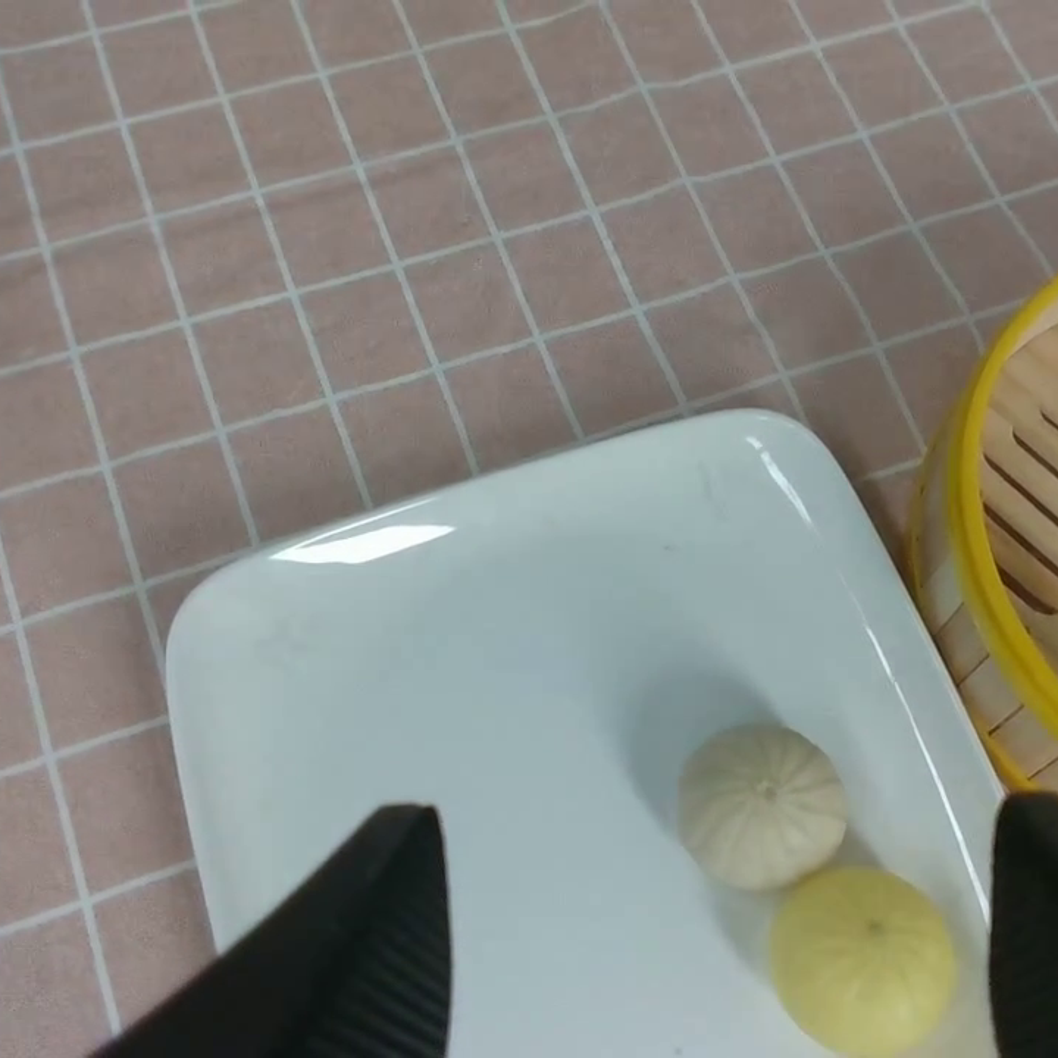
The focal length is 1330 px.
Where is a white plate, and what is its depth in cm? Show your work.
Pixel: (482, 656)
Edge pixels: (174, 737), (973, 732)
Size in the image = √((973 − 174)² + (737 − 732)²) = 799 px
Actual size ≈ 25.4 cm
Depth = focal length × actual size / size in the image = 1330 × 25.4 / 799 = 42.3 cm
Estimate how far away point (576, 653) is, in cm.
45.4
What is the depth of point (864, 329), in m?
0.519
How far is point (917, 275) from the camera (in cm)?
53.2
